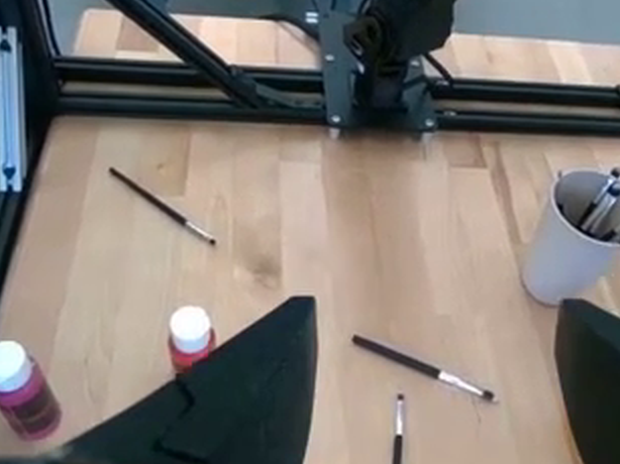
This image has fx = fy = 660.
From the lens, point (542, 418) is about 55.0 centimeters away.
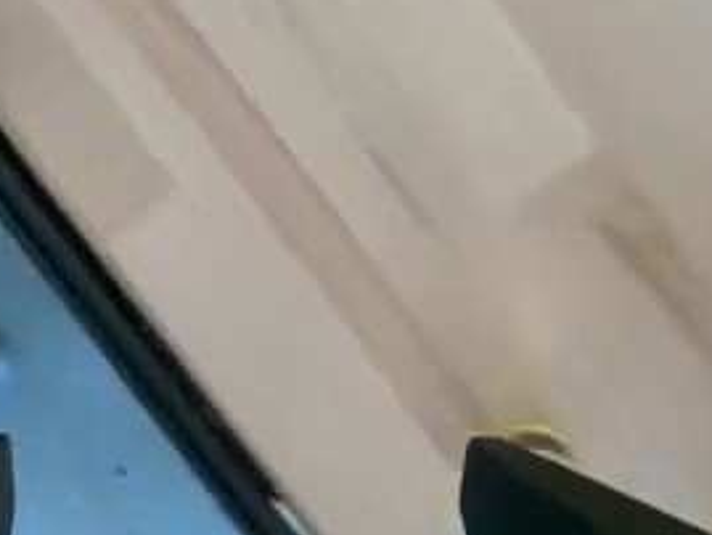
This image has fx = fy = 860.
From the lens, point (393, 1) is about 34.8 centimeters away.
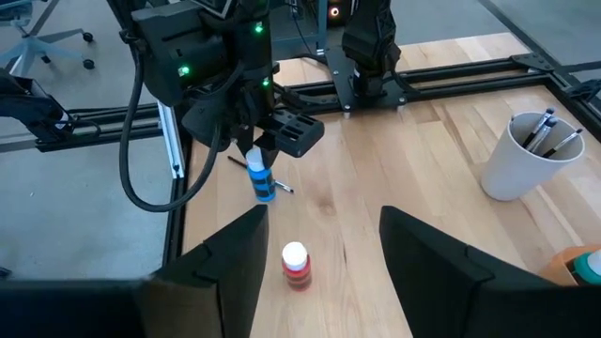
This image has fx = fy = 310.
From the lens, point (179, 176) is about 52.3 centimeters away.
